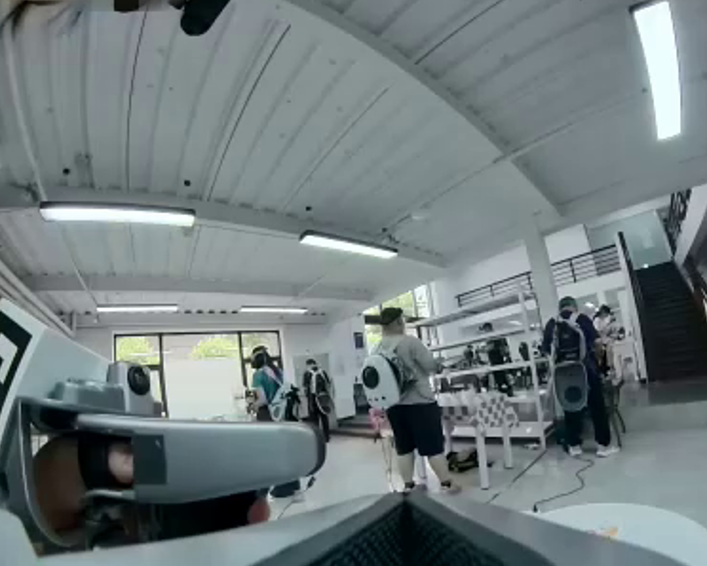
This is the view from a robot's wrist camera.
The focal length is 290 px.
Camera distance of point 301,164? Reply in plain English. Approximately 246 cm.
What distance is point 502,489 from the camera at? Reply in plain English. Roughly 173 cm from the viewpoint.
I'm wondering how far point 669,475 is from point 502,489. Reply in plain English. 136 cm
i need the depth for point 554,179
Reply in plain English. The camera is 264 cm from point 554,179.
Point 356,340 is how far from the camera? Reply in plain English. The depth is 546 cm.
